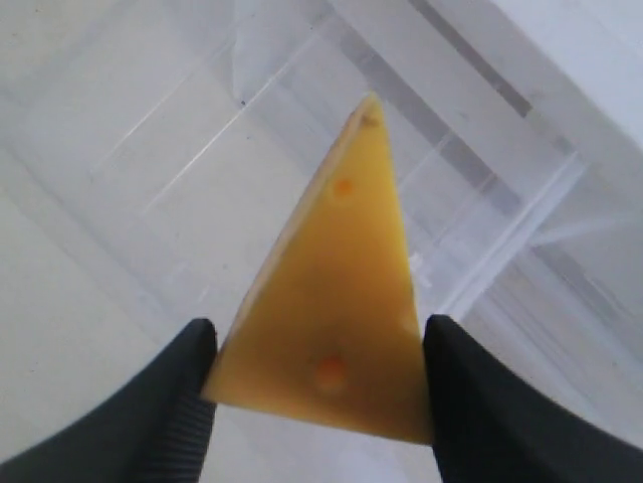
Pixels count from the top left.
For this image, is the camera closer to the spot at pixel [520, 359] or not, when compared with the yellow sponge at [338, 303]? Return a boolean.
False
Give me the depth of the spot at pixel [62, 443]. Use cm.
That's 7.1 centimeters.
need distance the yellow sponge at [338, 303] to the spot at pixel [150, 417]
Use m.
0.040 meters
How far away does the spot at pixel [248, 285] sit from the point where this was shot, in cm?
The spot at pixel [248, 285] sits about 33.4 centimeters away.
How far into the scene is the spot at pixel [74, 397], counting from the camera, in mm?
Depth: 306 millimeters.
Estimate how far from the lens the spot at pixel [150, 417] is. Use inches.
Around 3.0 inches.
